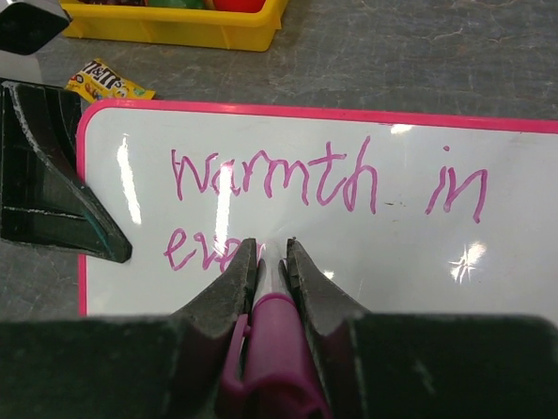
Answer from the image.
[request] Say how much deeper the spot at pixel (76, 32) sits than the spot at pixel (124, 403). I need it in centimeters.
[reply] The spot at pixel (76, 32) is farther by 51.6 cm.
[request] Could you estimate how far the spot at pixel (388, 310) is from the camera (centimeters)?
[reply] The camera is 19.9 cm from the spot at pixel (388, 310).
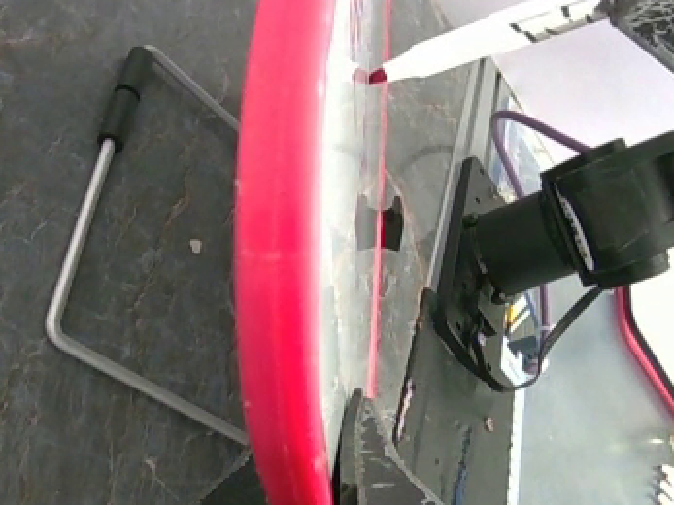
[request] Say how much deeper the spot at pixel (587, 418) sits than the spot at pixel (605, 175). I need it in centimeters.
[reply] The spot at pixel (587, 418) is farther by 19.4 cm.
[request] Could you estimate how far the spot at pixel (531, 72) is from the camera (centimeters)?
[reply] The camera is 80.9 cm from the spot at pixel (531, 72).
